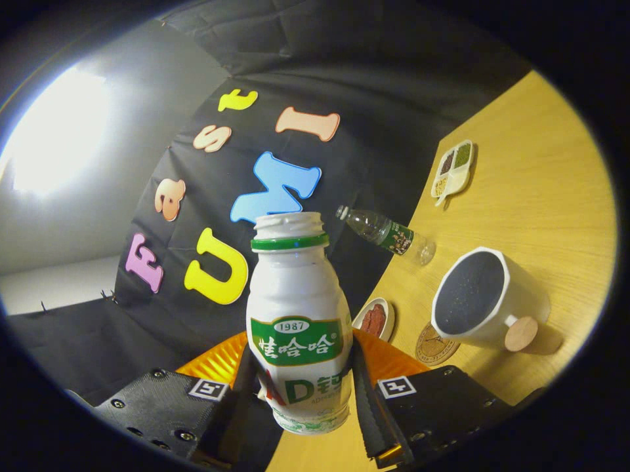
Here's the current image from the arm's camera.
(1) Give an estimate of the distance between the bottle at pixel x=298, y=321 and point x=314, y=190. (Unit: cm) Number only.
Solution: 76.4
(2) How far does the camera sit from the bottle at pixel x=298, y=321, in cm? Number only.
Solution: 8.8
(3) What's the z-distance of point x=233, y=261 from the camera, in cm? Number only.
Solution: 82.9
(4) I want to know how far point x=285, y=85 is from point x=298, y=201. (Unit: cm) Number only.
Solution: 70.2
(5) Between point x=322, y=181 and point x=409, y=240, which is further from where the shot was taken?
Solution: point x=322, y=181
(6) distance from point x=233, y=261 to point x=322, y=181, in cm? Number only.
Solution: 50.9
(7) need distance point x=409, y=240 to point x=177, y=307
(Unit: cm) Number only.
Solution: 102.1
